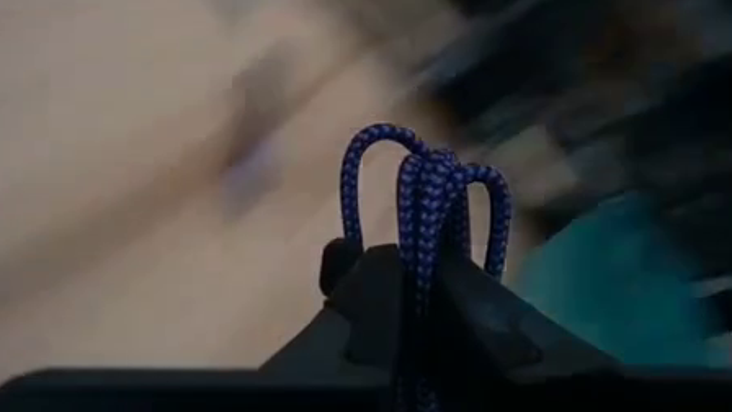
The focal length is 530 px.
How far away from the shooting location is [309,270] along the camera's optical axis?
1.350 ft

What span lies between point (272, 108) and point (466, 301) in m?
0.42

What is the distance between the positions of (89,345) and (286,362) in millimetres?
265

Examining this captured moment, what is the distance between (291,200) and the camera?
43.3 cm

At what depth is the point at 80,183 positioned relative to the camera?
31.8 cm

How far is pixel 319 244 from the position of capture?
0.43m

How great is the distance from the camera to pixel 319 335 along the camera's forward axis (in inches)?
2.66

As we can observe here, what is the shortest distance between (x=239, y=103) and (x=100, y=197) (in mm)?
157

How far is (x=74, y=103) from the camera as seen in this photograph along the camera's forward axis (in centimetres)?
33.9

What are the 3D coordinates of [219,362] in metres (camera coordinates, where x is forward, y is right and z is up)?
(0.327, -0.089, -0.095)

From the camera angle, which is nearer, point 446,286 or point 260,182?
point 446,286

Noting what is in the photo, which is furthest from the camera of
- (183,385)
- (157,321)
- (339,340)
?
(157,321)

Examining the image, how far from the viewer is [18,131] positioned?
1.005 feet

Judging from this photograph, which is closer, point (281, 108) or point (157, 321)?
point (157, 321)

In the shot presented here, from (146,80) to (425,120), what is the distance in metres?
0.35

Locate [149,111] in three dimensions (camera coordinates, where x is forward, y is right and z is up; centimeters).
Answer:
(37.8, -15.6, 6.8)

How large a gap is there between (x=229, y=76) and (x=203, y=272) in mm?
186

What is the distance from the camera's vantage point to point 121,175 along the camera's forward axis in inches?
13.35

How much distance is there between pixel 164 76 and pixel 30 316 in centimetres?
20.6

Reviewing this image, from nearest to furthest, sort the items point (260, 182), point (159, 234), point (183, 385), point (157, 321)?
point (183, 385), point (157, 321), point (159, 234), point (260, 182)

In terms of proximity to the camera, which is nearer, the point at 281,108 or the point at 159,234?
the point at 159,234

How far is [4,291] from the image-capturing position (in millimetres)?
266

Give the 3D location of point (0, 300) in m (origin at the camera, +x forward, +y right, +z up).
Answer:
(0.263, -0.182, -0.047)
